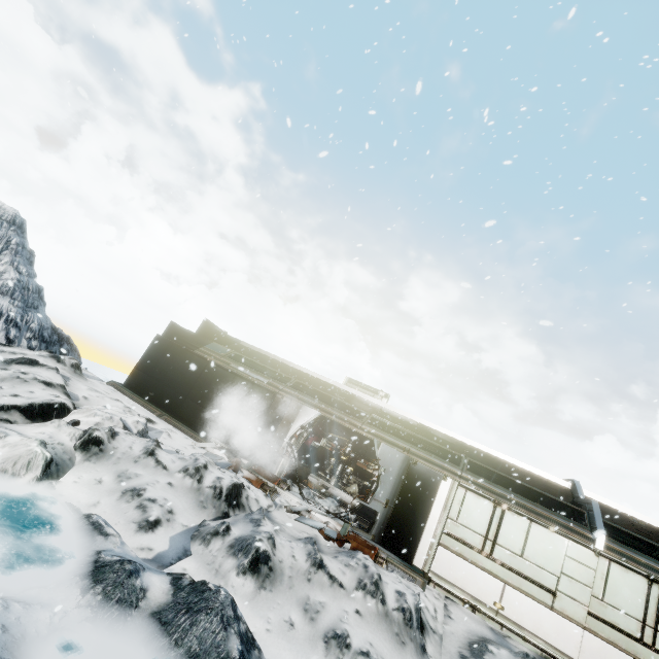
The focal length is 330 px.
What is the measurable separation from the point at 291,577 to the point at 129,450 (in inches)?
197

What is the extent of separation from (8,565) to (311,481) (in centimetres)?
1395

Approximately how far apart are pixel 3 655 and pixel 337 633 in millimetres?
4561

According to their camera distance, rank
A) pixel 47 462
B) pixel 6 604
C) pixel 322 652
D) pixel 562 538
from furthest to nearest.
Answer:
pixel 562 538 > pixel 47 462 > pixel 322 652 > pixel 6 604

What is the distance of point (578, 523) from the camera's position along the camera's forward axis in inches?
375

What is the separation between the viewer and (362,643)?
18.6 feet

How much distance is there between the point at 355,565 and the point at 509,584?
15.8 ft

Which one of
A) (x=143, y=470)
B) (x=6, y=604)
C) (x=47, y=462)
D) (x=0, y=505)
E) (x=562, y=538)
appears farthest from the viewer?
(x=562, y=538)

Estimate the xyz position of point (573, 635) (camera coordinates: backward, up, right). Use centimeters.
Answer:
(-814, -757, 602)

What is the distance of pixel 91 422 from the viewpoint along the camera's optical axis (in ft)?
28.5

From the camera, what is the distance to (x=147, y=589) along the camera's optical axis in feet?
16.1

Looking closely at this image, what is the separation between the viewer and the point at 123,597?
4617 millimetres

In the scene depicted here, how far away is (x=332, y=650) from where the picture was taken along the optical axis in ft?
17.8

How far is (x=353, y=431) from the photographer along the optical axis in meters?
18.7

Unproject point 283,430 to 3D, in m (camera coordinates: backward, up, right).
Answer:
(-12.00, -3.69, -1.67)

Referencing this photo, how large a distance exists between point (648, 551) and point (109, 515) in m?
17.9

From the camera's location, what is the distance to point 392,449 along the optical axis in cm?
1059

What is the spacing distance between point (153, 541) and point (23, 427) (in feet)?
14.2

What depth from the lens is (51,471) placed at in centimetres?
677

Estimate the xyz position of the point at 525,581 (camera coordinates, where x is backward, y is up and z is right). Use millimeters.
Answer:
(-8781, -6709, 5228)

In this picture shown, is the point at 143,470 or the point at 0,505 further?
the point at 143,470

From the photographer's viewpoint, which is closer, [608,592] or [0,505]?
[0,505]
